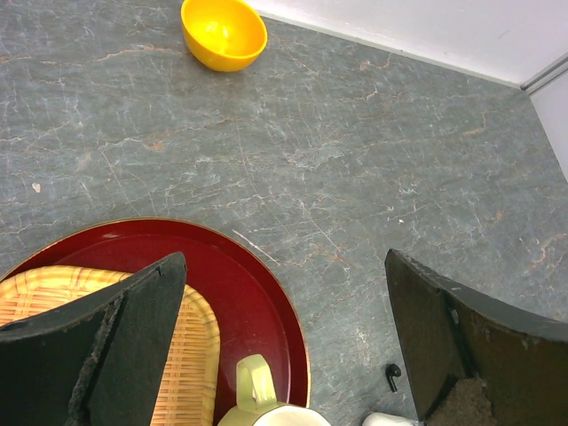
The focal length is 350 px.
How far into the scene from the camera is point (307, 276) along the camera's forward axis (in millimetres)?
422

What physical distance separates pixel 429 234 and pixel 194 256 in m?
0.35

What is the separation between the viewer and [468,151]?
2.124 feet

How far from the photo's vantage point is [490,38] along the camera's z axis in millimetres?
713

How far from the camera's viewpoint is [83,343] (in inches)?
3.00

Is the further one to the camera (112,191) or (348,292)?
(348,292)

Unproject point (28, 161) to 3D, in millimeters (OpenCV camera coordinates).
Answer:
(-262, -53, 347)

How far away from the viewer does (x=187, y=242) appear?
37.5 cm

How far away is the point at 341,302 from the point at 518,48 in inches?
28.15

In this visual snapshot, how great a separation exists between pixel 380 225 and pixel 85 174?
1.226ft

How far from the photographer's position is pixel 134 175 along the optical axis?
38.4 centimetres

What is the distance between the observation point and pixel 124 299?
0.312 feet

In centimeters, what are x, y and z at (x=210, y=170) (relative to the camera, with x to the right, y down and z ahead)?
(-9.5, -5.3, 42.2)

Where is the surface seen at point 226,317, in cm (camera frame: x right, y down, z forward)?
(-6.6, 10.8, 36.6)

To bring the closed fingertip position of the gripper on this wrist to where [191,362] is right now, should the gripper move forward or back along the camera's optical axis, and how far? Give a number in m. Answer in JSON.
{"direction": "forward", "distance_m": 0.171}

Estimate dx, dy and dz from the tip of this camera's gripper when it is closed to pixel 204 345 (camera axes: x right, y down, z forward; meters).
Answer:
(-0.078, 0.105, 0.177)

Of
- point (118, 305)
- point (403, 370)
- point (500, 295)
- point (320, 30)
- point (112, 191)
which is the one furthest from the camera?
point (320, 30)

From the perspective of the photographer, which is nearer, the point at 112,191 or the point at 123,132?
the point at 112,191

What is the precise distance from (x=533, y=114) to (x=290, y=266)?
75.4 cm

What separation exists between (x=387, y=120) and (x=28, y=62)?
500 millimetres

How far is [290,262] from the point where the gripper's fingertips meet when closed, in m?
0.27

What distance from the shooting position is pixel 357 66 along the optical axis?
0.61m

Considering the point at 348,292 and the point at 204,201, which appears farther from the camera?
the point at 348,292

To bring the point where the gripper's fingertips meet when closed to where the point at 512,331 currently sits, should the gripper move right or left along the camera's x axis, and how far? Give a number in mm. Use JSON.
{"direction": "right", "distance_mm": 46}

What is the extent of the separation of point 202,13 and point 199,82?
8.8cm

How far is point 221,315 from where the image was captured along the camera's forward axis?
36.4 centimetres

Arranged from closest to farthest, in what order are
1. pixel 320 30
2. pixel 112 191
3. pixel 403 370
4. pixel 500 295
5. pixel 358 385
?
pixel 112 191 < pixel 358 385 < pixel 403 370 < pixel 500 295 < pixel 320 30
